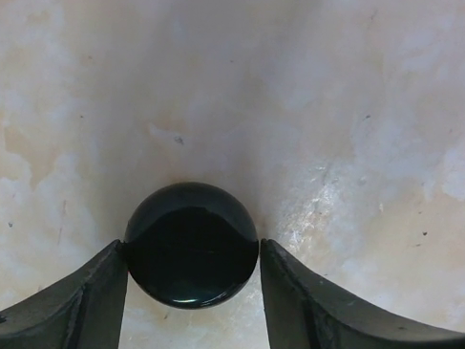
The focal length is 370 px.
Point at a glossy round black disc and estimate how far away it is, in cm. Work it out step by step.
Location: (191, 240)
Edge pixels: (126, 258), (255, 232)
Span in pixels = sqrt((255 - 126)**2 + (258 - 232)**2) = 132 px
True span ~ 4.7 cm
Distance = focal length * true span / span in pixels = 370 * 4.7 / 132 = 13.2 cm
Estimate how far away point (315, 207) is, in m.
0.145
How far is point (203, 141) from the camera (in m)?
0.138
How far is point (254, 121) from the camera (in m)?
0.135
